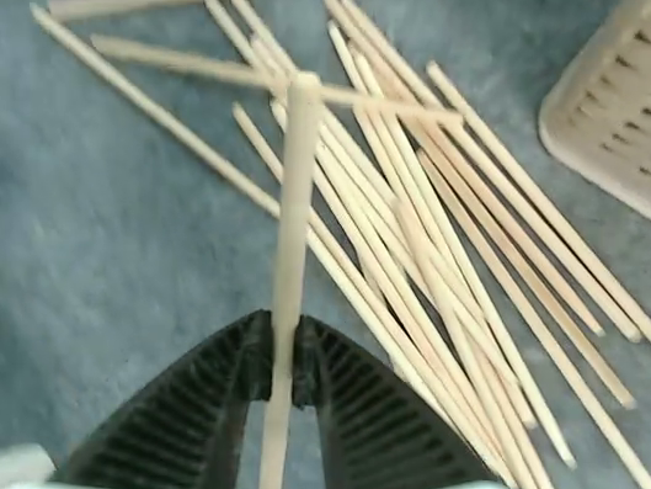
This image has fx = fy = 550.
Query: Of the two, the surface at (591, 336) and the surface at (94, 86), which one is farther back? Format: JSON
Result: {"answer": "surface at (94, 86)"}
Query: the surface at (231, 423) further than 5.4 inches from cam
Format: JSON
Result: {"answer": false}
Query: depth of the surface at (583, 327)
Give it in inches. Format: JSON
Result: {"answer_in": 9.2}
Query: What distance separates the surface at (183, 122) from the surface at (94, 86) in inches? Format: JSON
Result: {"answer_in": 2.2}
Query: Can you tell how far the surface at (183, 122) is from the camera in inches? Format: JSON
Result: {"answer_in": 10.9}
Query: Estimate how far from the lens the surface at (303, 471) is. Give it in inches. Format: JSON
Result: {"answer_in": 9.9}
